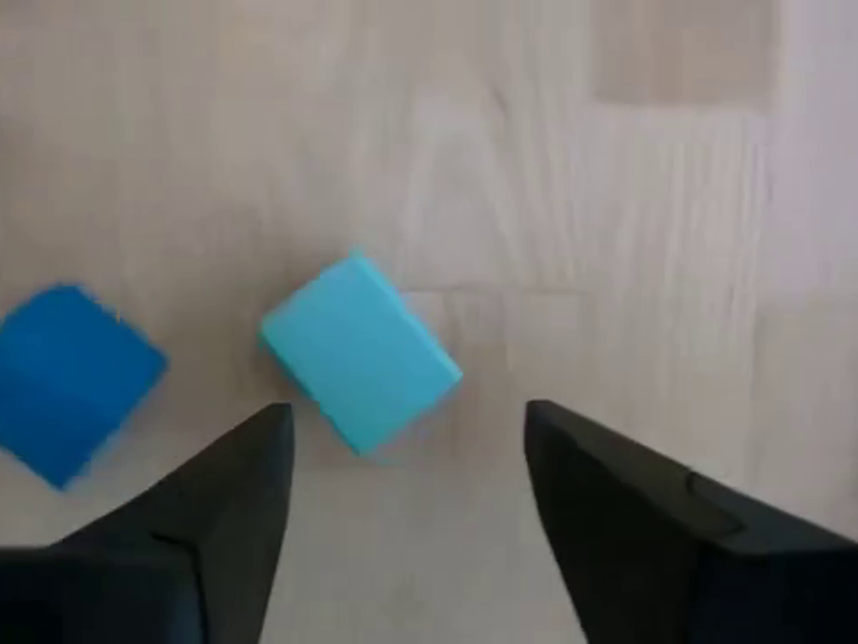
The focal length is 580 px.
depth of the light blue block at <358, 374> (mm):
126
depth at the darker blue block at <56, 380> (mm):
118
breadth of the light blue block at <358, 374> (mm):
38
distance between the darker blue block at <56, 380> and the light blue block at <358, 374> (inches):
2.5
